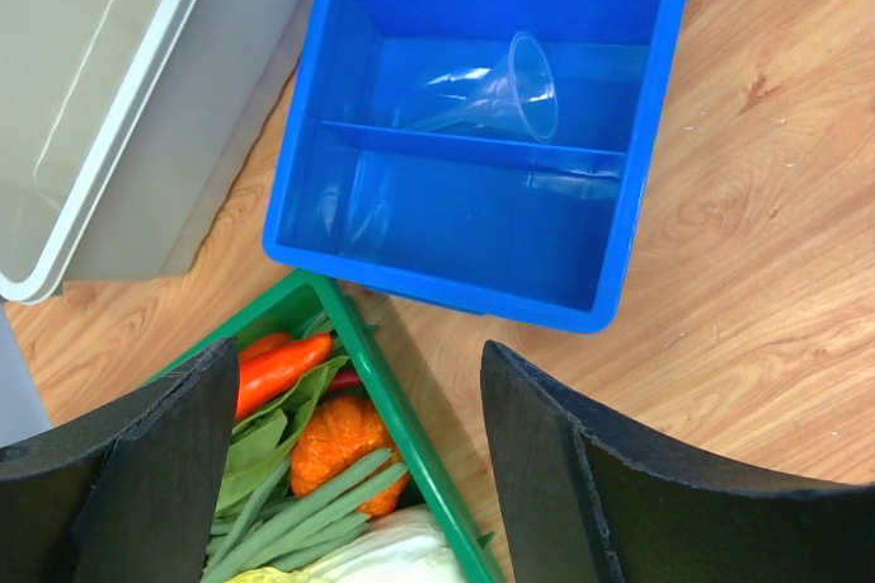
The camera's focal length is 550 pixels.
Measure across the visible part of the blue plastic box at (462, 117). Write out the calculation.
Physical size ≈ 19.6 cm
Opposite edges: (298, 81), (650, 158)
Size in the image = √((650 − 298)² + (158 − 81)²) = 360 px
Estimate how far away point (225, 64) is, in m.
0.353
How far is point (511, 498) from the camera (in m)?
0.118
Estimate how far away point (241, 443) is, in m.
0.340
